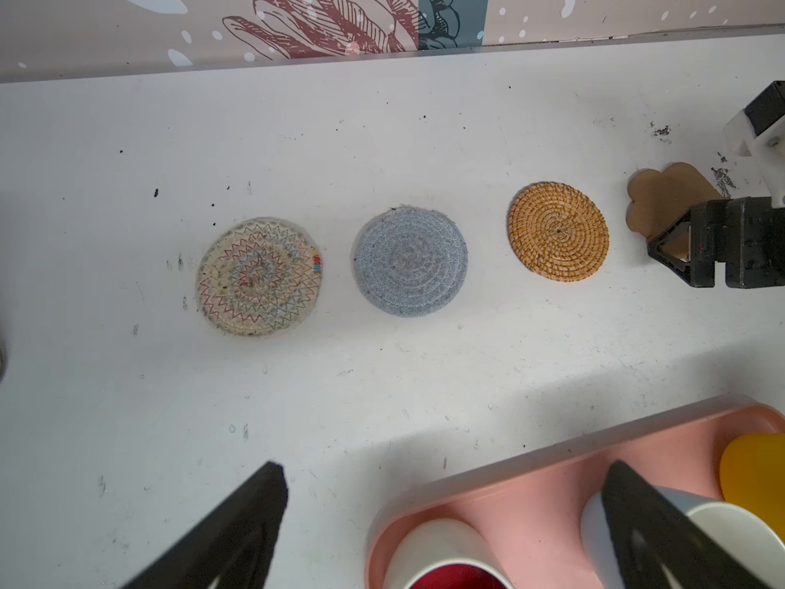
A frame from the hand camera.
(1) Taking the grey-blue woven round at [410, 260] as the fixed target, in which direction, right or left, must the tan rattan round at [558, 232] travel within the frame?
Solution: left
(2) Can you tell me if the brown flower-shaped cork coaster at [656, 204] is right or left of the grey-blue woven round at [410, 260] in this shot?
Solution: right
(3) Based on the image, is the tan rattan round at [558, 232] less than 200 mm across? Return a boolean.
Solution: true
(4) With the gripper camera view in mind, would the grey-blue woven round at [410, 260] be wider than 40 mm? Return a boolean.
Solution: true
